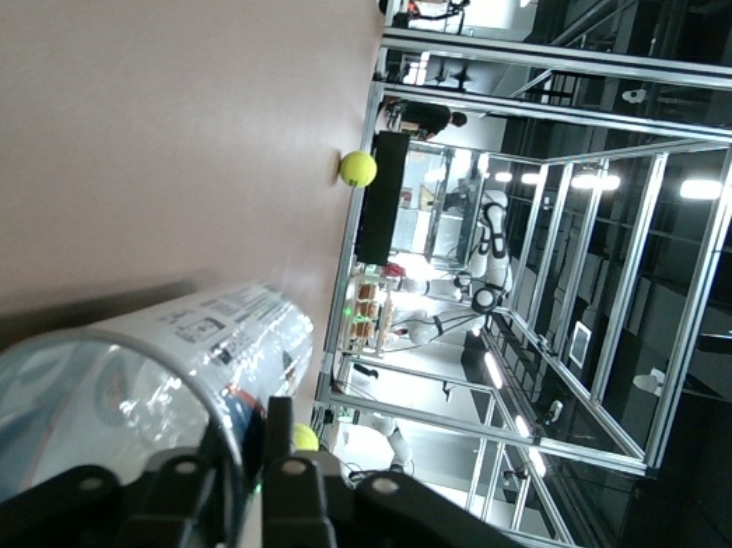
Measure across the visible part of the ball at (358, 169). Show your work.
True size ~ 6.4 cm
Opposite edges: (358, 151), (358, 186)
Size in the image = 186 - 151 = 35 px
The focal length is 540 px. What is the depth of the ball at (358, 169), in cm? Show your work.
Depth = focal length * true size / size in the image = 540 * 6.4 / 35 = 98.7 cm
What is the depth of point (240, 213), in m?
0.381
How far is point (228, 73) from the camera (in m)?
0.302
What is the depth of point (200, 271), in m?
0.319
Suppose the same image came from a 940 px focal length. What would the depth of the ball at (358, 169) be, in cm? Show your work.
Depth = focal length * true size / size in the image = 940 * 6.4 / 35 = 171.9 cm
